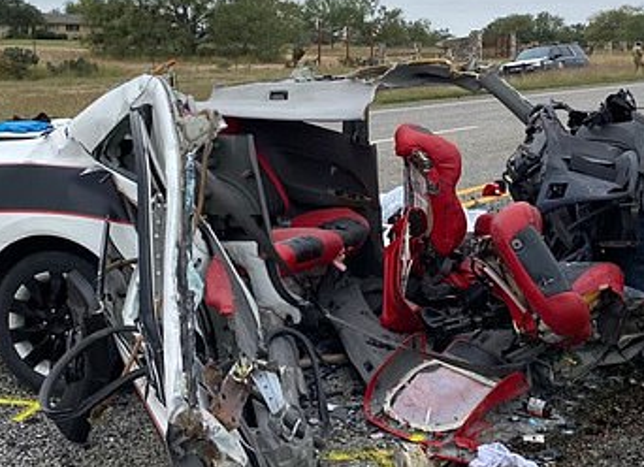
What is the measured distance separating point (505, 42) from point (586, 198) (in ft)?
72.7

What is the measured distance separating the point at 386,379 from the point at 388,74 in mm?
1430

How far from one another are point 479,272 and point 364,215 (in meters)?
1.14

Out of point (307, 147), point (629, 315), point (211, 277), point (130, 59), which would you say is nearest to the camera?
point (211, 277)

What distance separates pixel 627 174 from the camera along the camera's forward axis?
411 centimetres

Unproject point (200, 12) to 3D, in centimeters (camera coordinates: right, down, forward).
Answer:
(-699, -1277, 5264)

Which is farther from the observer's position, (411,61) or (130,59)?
(130,59)

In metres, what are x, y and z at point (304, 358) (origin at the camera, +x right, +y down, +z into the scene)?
(-0.07, 0.54, 4.01)

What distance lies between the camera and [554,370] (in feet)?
12.6

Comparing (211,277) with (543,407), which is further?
(543,407)

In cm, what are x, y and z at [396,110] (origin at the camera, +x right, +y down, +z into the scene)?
(155, -256, 1878)

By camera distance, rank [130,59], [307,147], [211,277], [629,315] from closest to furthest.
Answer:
[211,277] < [629,315] < [307,147] < [130,59]

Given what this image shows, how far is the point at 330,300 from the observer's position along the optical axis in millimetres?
4488

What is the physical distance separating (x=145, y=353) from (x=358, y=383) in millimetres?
1548

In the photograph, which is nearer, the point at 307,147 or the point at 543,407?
the point at 543,407

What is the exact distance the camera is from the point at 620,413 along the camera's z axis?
3916 mm

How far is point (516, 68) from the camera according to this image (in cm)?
2734

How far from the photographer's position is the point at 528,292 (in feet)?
11.6

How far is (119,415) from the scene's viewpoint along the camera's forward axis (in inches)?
157

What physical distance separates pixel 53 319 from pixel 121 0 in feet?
166

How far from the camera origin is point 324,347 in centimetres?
448

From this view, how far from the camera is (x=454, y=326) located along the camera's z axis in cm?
419

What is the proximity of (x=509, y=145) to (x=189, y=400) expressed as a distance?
408 inches
